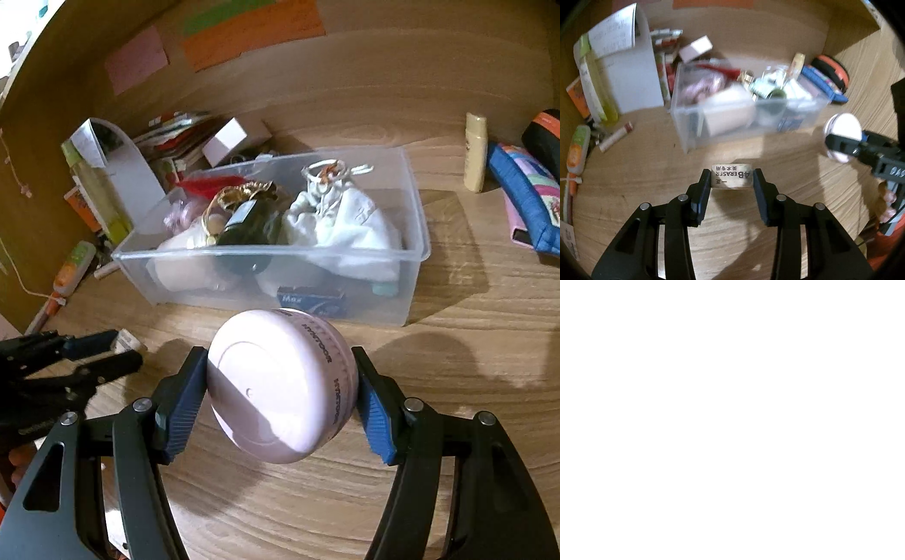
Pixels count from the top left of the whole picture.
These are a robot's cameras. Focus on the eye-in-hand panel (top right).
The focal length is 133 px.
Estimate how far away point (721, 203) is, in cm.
14.0
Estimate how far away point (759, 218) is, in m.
0.13
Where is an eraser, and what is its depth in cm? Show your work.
Position in the image: (732, 177)
Endpoints: (731, 163), (732, 189)
Size in pixels = √((732 - 731)² + (189 - 163)²) = 26 px
Actual size ≈ 2.4 cm
Distance = focal length × actual size / size in pixels = 133 × 2.4 / 26 = 12.3 cm
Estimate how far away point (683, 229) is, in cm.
5.1
